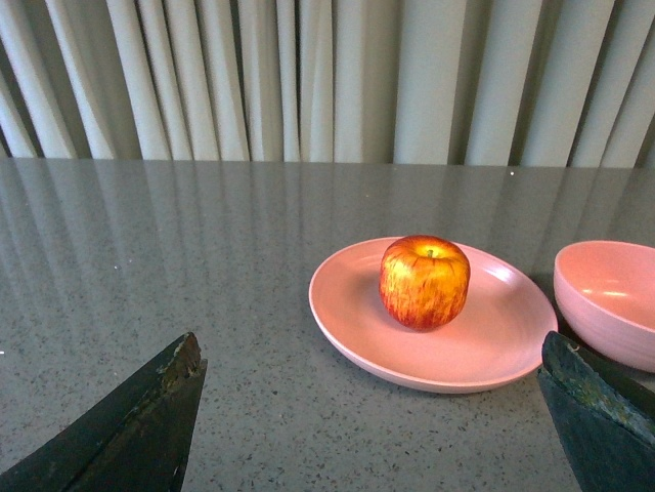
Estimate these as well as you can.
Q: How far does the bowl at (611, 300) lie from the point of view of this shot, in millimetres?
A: about 360 mm
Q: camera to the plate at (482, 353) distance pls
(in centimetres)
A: about 30.9 cm
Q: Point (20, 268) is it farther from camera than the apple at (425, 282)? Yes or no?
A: yes
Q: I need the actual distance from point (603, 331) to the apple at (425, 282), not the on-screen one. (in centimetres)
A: about 12.4 cm
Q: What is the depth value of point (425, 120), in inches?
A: about 26.6 in
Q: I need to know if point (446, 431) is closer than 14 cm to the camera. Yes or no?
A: no
